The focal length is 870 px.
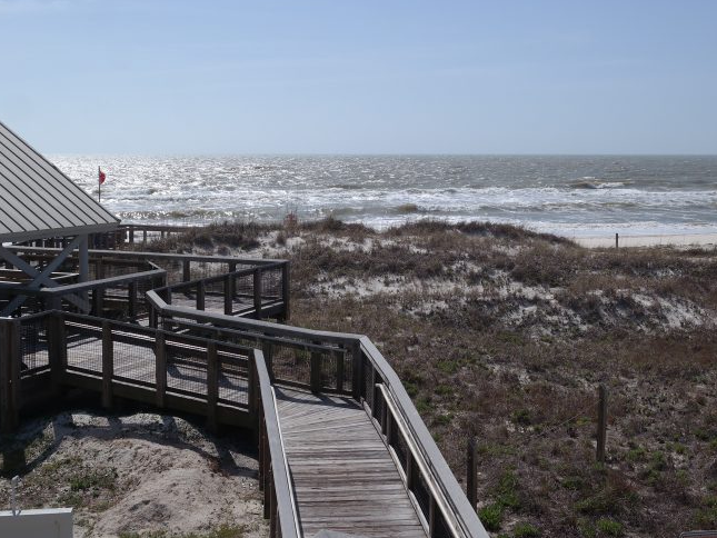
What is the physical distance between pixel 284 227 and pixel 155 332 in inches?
1110

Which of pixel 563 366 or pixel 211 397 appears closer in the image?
pixel 211 397

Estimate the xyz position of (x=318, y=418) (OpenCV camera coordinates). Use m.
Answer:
(-0.48, 1.78, 10.50)

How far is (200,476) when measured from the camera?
1102 cm

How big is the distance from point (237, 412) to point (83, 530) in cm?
277

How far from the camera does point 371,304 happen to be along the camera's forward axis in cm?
2390

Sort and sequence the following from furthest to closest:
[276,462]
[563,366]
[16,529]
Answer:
[563,366]
[276,462]
[16,529]

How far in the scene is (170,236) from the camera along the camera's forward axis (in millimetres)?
36991

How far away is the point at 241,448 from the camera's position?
12065 millimetres

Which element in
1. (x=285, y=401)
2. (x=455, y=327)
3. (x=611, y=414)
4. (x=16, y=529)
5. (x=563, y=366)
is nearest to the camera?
(x=16, y=529)

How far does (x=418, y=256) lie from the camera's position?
99.9ft

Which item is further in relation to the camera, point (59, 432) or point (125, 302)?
point (125, 302)

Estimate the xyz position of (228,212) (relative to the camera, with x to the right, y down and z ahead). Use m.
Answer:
(-10.65, -4.59, 70.69)

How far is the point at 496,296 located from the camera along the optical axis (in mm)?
24615

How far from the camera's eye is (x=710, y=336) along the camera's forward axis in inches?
824

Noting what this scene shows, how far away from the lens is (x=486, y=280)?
2693 cm

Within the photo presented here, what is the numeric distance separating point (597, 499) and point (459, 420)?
3.36 m

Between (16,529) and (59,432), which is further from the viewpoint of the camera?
(59,432)

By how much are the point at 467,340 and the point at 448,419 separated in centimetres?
547

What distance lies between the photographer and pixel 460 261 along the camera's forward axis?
29.6m

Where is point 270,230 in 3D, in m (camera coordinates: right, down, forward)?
(-4.01, -1.75, 39.55)

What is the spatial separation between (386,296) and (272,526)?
16.5 metres

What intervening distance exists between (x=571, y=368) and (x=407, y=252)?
44.4ft
